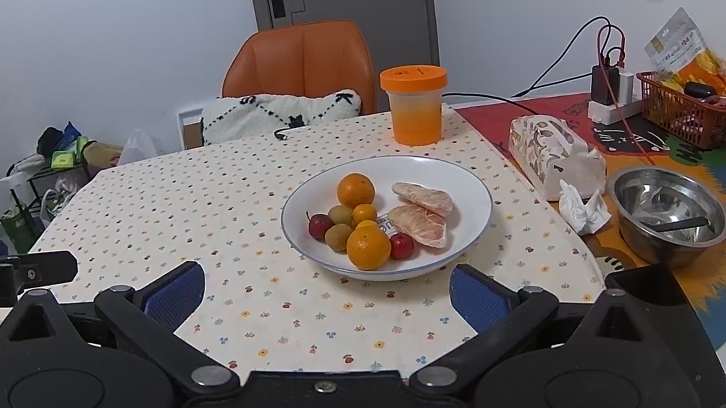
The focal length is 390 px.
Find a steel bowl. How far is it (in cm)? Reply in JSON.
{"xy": [647, 196], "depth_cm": 30.4}
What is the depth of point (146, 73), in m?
1.740
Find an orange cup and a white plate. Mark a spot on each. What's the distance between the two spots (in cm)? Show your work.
Orange cup: at (412, 87), depth ≈ 51.7 cm
White plate: at (315, 196), depth ≈ 42.0 cm
Offset across the image ≈ 19.6 cm
Depth offset = 51.7 − 42.0 = 9.7 cm
Straight-line distance = √(offset across the image² + depth offset²) = √(19.6² + 9.7²) = 21.9 cm
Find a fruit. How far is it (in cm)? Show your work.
Position in the image: (355, 189)
Edge pixels: (337, 196), (372, 185)
Size in the image = √((372 − 337)² + (196 − 185)²) = 37 px
True size ≈ 3.9 cm
Depth = focal length × true size / size in the image = 390 × 3.9 / 37 = 41.1 cm
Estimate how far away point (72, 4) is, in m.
1.523
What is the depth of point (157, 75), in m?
1.753
